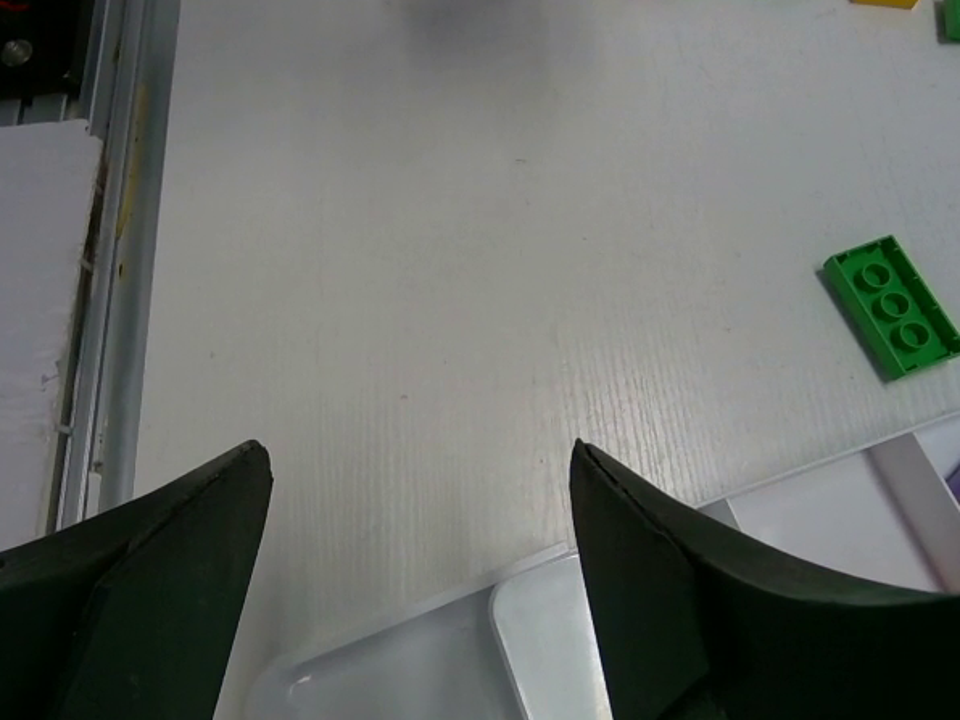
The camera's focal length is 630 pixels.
| the small green lego at (897,314) left/right of gripper | right |
| the small green lego at (897,314) depth along approach from fingertips (inches) | 5 |
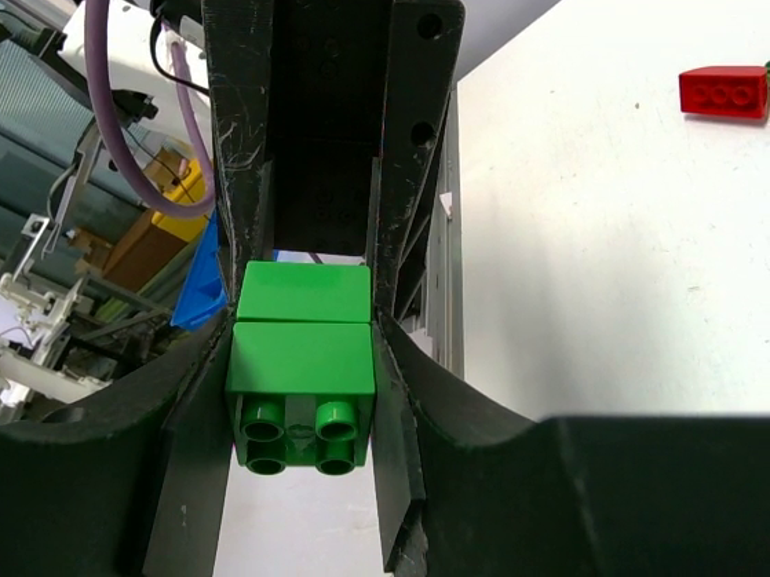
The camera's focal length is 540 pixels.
| the red studded plastic brick at (732,91) left/right of gripper | right |
| the red studded plastic brick at (732,91) depth along approach from fingertips (inches) | 10 |
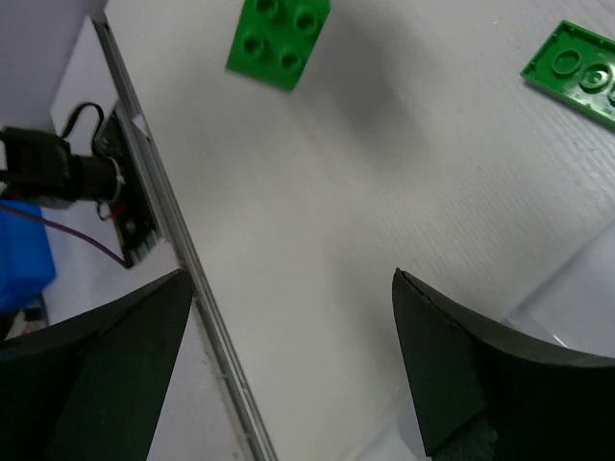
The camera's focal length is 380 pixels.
| the green lego at (279,31) depth along approach from fingertips (inches) | 4 |
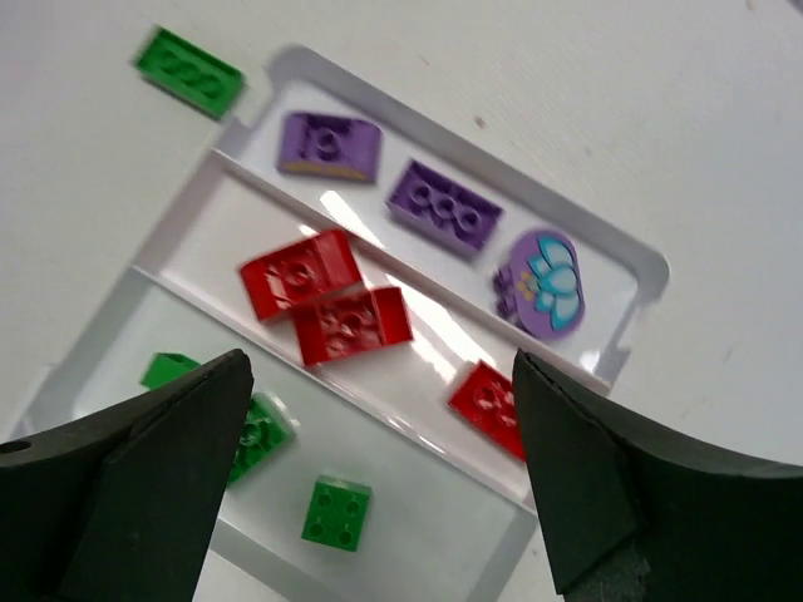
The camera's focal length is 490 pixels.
| the small green lego at (168,366) depth along approach from fingertips (inches) | 2 |
